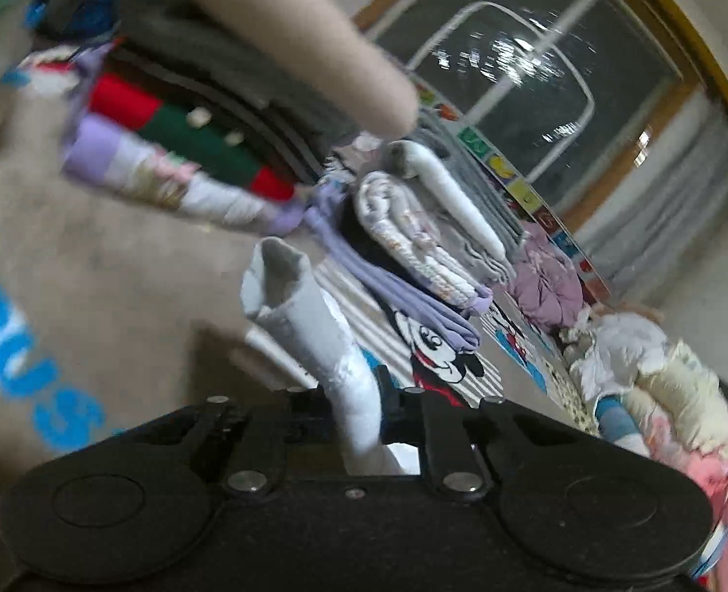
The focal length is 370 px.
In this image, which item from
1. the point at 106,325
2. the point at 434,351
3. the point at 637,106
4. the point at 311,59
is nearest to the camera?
the point at 106,325

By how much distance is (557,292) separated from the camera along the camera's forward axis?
1.39 meters

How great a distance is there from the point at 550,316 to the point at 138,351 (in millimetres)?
1445

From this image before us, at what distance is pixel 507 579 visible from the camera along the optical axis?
0.04 metres

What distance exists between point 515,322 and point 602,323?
0.59 meters

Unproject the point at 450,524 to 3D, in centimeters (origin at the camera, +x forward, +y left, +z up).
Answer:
(5.0, -1.4, -3.8)

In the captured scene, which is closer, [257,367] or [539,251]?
[257,367]

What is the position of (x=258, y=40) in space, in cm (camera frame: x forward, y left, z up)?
(17.6, 6.4, 15.5)

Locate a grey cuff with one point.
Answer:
[301, 327]

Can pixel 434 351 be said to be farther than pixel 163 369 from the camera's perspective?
Yes

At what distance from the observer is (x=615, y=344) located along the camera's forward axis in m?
1.06

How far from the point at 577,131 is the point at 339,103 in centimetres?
172.7

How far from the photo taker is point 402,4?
1.35 m

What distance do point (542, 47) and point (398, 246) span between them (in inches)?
66.20

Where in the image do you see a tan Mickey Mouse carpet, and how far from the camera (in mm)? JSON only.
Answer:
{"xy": [110, 277], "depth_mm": 158}

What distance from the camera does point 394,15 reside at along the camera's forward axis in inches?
54.31

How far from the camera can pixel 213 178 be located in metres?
0.25

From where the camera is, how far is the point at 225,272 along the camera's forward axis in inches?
9.37

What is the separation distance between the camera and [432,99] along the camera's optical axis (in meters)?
1.47
